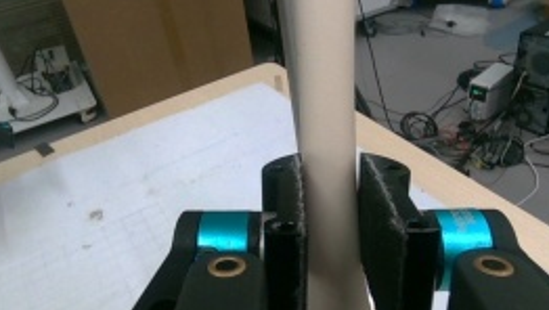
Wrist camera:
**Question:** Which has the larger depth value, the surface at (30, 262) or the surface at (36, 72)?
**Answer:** surface at (36, 72)

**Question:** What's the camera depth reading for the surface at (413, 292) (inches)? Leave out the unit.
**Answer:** 3.0

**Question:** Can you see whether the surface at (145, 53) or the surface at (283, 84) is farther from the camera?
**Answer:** surface at (145, 53)

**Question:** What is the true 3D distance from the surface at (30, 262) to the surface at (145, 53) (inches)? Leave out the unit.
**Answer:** 65.1

